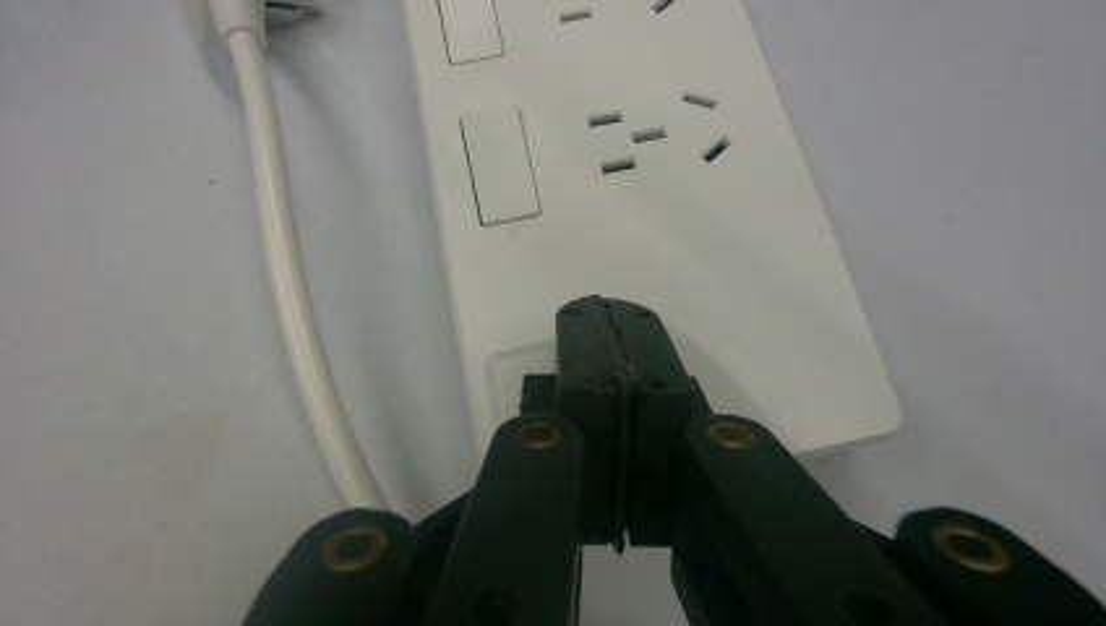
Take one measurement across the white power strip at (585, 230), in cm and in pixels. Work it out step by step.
Physical size ≈ 8.3 cm
Opposite edges: (447, 253), (815, 192)
Apparent size = √((815 − 447)² + (253 − 192)²) = 373 px
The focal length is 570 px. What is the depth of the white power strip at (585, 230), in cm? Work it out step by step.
Distance = focal length × physical size / apparent size = 570 × 8.3 / 373 = 12.7 cm
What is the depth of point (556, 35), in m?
0.140
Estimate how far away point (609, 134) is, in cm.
13.1
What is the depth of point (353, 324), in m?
0.144
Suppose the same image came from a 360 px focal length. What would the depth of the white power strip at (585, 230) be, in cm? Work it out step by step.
Distance = focal length × physical size / apparent size = 360 × 8.3 / 373 = 8.0 cm
